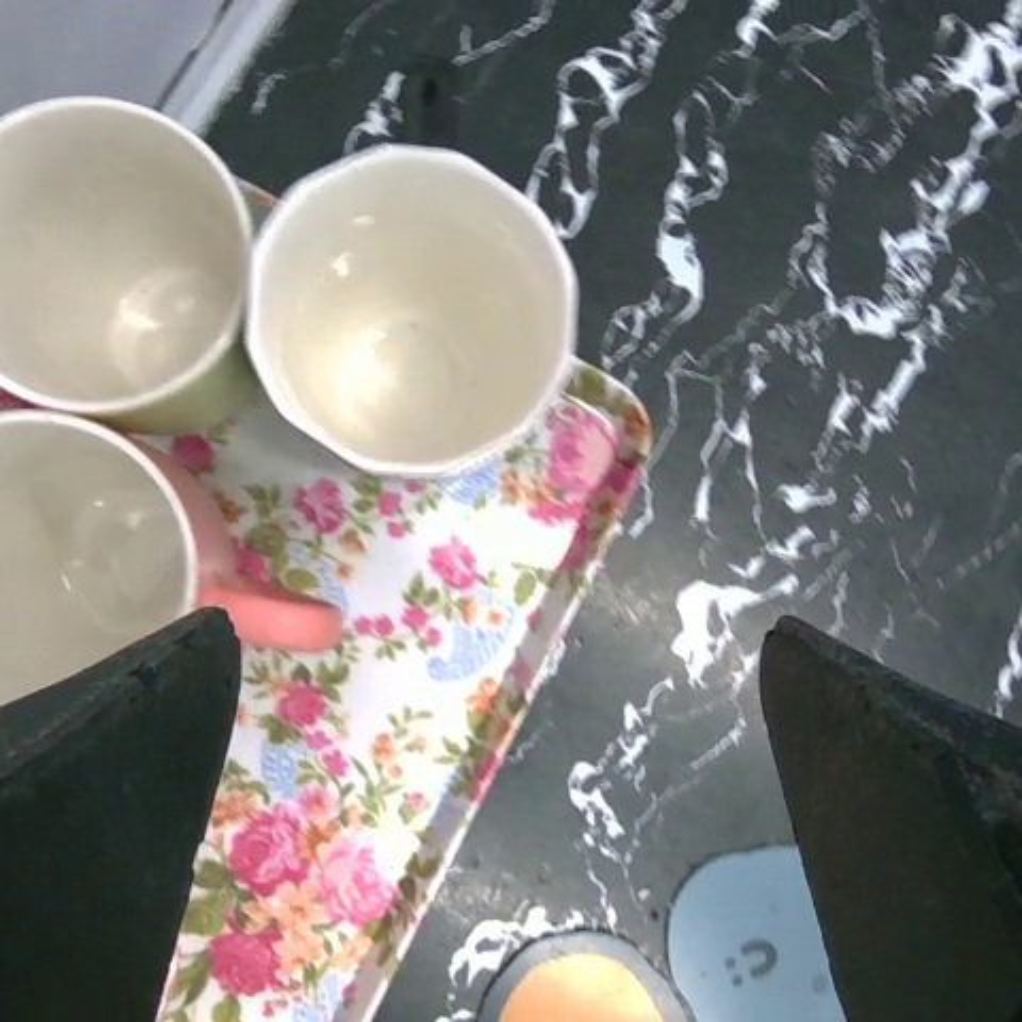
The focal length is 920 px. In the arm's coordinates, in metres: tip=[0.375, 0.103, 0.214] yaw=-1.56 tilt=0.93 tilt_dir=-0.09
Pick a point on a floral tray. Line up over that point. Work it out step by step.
Floral tray: pixel (456, 563)
Where the gripper would land: (439, 589)
Gap right in the picture: about 0.006 m
Gap up in the picture: about 0.010 m
Picture right, in the arm's axes = (cos(yaw), sin(yaw)) = (cos(-1.56), sin(-1.56)) = (0.011, -1.000)
Picture up, in the arm's axes = (-sin(yaw), cos(yaw)) = (1.000, 0.011)
Move = gap right * picture right + gap up * picture up = 0.006 * (0.011, -1.000) + 0.010 * (1.000, 0.011) = (0.010, -0.006) m
New position = tip + move = (0.375, 0.103) + (0.010, -0.006) = (0.385, 0.097) m
Distance to move = sqrt(0.010^2 + (-0.006)^2) = 0.012 m
Already lined up (within 0.02 m)? 0.012 < 0.02, so yes
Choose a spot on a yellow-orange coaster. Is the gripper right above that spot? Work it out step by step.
Yellow-orange coaster: pixel (582, 978)
Where the gripper would land: (439, 589)
Gap right in the picture: about 0.054 m
Gap up in the picture: about -0.148 m
Picture right, in the arm's axes = (cos(yaw), sin(yaw)) = (cos(-1.56), sin(-1.56)) = (0.011, -1.000)
Picture up, in the arm's axes = (-sin(yaw), cos(yaw)) = (1.000, 0.011)
Move = gap right * picture right + gap up * picture up = 0.054 * (0.011, -1.000) + (-0.148) * (1.000, 0.011) = (-0.147, -0.056) m
New position = tip + move = (0.375, 0.103) + (-0.147, -0.056) = (0.228, 0.047) m
Distance to move = sqrt((-0.147)^2 + (-0.056)^2) = 0.157 m
Lined up (within 0.02 m)? 0.157 >= 0.02, so no
